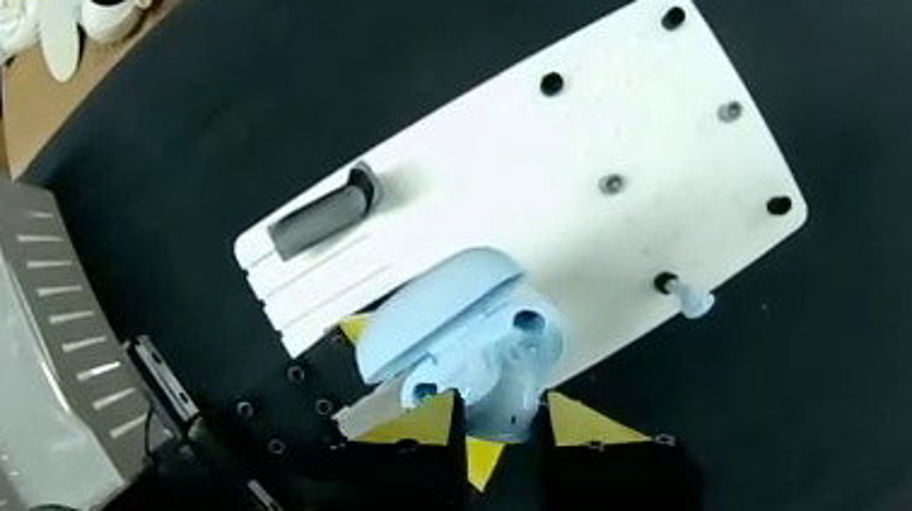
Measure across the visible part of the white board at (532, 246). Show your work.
Real span ≈ 16.0 cm
Edge pixels: (448, 103), (600, 361)
Apparent span = √((600 - 448)² + (361 - 103)²) = 299 px
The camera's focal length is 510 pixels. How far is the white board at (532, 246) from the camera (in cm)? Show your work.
Distance = focal length × real span / apparent span = 510 × 16.0 / 299 = 27.3 cm
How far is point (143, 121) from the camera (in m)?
0.276
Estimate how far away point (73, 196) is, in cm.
27.7
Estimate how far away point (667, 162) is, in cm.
26.2
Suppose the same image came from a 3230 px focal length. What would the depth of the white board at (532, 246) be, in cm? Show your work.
Distance = focal length × real span / apparent span = 3230 × 16.0 / 299 = 172.8 cm
